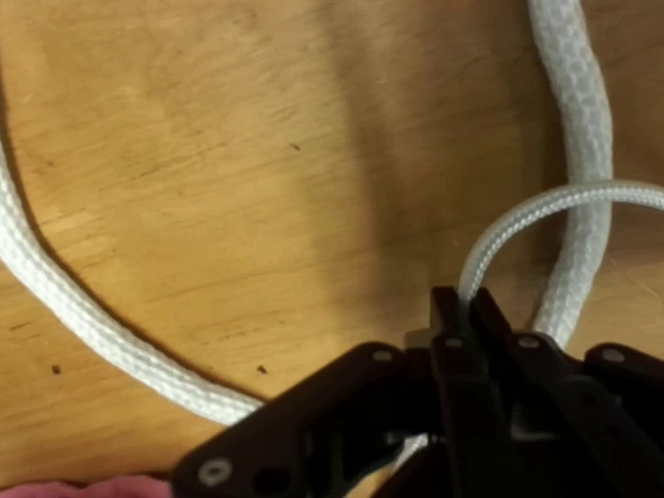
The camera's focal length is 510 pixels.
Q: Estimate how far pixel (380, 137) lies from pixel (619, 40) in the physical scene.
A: ~8 centimetres
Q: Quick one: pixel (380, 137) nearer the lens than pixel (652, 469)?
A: no
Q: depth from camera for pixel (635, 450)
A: ~8 centimetres
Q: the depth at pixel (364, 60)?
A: ~16 centimetres
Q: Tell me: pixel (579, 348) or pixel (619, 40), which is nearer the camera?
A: pixel (619, 40)
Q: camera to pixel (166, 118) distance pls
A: ~18 centimetres
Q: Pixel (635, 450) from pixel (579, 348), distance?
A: ~12 centimetres
